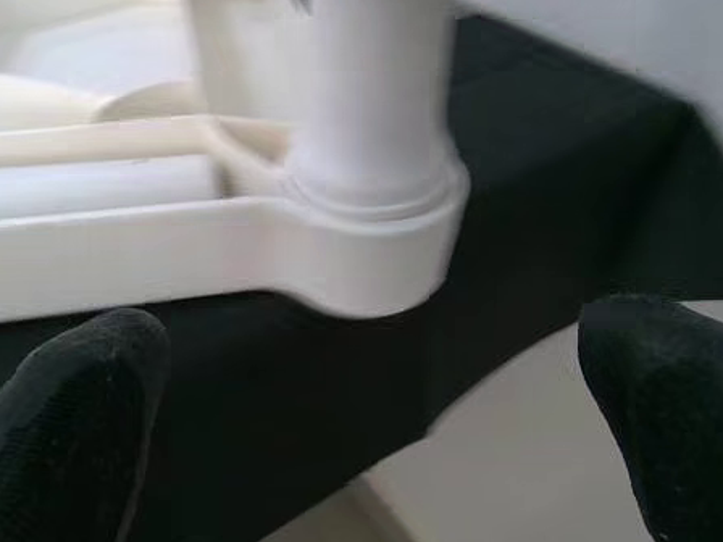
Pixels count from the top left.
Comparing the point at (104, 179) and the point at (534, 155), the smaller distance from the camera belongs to the point at (104, 179).
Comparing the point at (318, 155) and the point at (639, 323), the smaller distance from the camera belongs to the point at (639, 323).
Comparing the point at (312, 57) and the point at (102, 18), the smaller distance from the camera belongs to the point at (312, 57).
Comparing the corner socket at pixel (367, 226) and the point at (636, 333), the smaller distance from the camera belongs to the point at (636, 333).
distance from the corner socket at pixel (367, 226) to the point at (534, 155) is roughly 14.3 cm
